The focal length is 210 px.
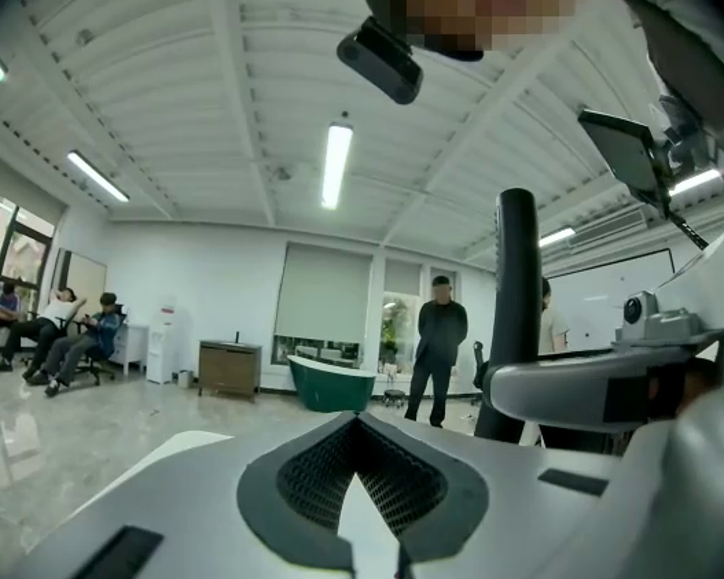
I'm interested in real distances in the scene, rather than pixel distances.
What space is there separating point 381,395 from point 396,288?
6.310 ft

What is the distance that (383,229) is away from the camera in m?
3.532

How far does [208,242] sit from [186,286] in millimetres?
826

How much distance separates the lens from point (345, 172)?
7.089 ft

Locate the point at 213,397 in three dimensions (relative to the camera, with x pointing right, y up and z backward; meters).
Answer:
(-1.968, -1.393, -2.134)

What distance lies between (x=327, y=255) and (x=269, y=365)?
2088 mm

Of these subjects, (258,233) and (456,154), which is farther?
(258,233)

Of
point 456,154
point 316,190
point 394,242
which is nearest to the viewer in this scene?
point 456,154

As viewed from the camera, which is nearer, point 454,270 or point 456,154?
point 456,154

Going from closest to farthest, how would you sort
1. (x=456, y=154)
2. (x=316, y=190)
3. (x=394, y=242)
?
1. (x=456, y=154)
2. (x=316, y=190)
3. (x=394, y=242)

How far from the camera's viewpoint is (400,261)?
3.920 m

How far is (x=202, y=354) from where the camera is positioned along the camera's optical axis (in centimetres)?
218.0

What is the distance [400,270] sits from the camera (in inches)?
152.83

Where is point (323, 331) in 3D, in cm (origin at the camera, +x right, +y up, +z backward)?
(-64.1, -69.6, -334.8)

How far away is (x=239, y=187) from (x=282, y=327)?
7.218ft

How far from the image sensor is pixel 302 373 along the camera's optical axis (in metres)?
2.407

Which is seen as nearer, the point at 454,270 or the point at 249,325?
the point at 249,325

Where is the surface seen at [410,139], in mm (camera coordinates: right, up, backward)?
(464, 1450, -1765)

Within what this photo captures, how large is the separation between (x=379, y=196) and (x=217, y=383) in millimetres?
3286

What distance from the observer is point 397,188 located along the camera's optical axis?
2505 millimetres

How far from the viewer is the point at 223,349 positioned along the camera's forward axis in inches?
89.87

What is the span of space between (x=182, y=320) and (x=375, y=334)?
3.257 meters

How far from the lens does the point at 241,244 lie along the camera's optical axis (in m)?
3.162
